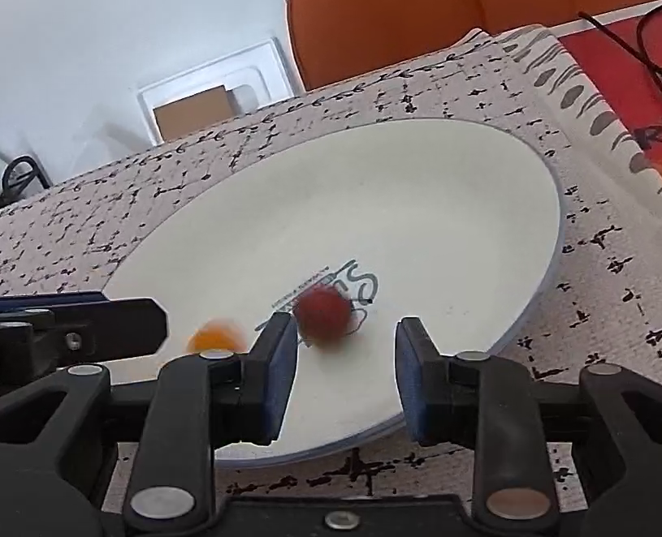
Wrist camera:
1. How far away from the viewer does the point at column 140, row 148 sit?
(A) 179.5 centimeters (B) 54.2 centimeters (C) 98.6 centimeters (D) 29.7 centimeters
A
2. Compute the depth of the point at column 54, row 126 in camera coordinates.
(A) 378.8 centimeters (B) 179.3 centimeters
B
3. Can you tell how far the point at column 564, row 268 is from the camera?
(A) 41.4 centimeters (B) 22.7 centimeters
B
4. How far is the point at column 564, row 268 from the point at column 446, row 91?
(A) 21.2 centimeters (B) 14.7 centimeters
A
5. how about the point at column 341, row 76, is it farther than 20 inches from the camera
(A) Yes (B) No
A
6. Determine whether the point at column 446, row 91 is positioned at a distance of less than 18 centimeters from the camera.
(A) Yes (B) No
B
